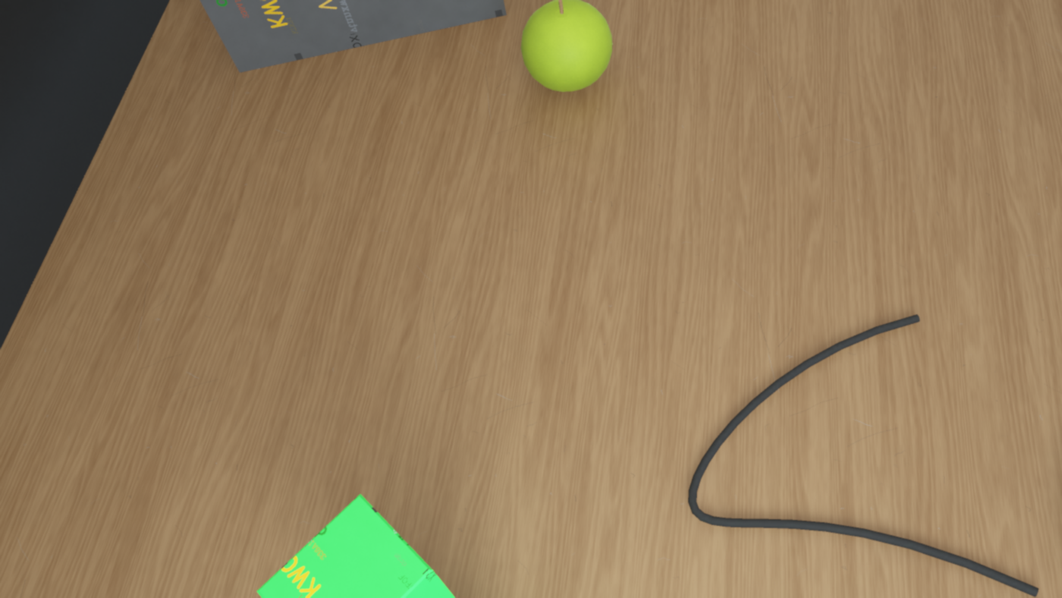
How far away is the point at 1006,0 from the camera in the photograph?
665 millimetres

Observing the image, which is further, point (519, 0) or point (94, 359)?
point (519, 0)

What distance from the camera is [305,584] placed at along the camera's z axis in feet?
1.04

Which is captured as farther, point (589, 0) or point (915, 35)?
point (589, 0)

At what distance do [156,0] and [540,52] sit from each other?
18.96 inches

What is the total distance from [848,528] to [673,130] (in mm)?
291

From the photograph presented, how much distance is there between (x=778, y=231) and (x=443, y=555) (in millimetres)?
283

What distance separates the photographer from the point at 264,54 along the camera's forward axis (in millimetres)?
724

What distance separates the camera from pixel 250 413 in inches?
22.60

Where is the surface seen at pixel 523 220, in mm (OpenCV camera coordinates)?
(-5, -52, 622)

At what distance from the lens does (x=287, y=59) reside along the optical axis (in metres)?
0.73

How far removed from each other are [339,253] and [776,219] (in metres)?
0.29

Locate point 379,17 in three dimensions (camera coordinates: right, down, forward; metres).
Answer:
(-0.114, -0.213, 0.712)

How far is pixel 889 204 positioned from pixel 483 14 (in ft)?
1.10

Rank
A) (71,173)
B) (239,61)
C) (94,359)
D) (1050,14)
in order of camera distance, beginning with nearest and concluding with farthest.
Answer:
(94,359)
(1050,14)
(239,61)
(71,173)

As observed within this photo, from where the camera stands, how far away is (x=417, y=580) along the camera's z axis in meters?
0.31

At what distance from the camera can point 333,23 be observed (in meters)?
0.71

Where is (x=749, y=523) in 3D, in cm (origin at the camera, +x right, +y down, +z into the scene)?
(11.4, 11.7, 49.2)

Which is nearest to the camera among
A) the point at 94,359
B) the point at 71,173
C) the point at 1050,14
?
the point at 94,359

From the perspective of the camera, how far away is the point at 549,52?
0.63 m

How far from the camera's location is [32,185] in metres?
0.77

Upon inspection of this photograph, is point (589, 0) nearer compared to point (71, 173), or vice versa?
point (589, 0)

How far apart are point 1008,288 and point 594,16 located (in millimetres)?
313
